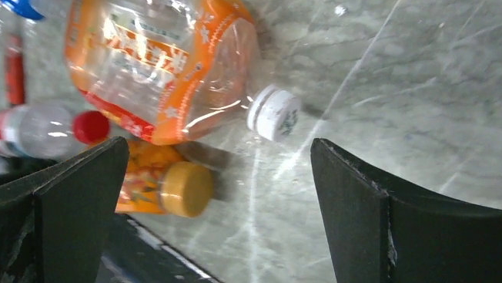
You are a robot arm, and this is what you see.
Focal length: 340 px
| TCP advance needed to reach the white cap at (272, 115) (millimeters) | 29 |
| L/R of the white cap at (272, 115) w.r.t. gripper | right |
